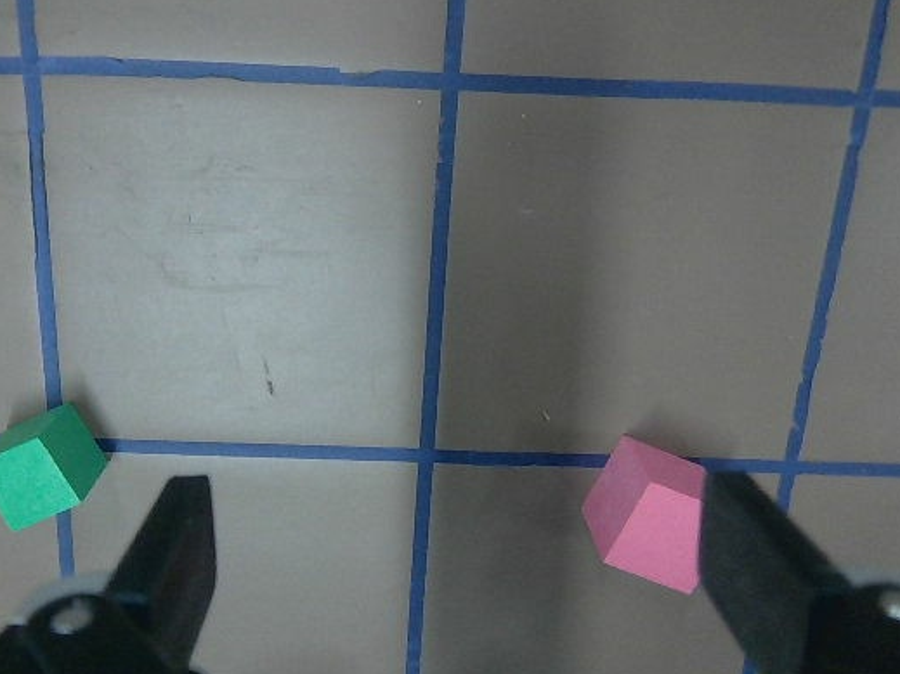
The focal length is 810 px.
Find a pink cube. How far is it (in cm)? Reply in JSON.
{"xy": [644, 506], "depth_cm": 47.0}
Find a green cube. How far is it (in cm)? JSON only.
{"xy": [42, 466], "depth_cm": 47.7}
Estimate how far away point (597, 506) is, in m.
0.517
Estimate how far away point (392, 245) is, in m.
0.490
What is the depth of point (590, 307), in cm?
50.1
